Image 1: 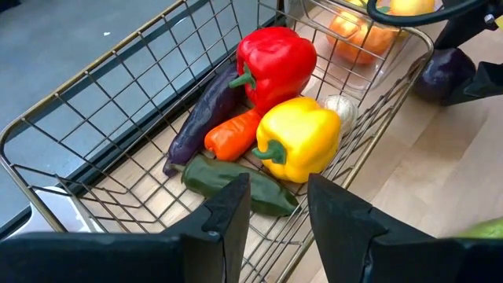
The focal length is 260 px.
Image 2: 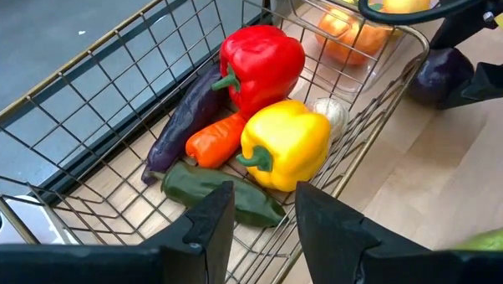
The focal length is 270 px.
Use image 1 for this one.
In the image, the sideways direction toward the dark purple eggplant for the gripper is right.
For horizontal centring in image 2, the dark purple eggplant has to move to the left.
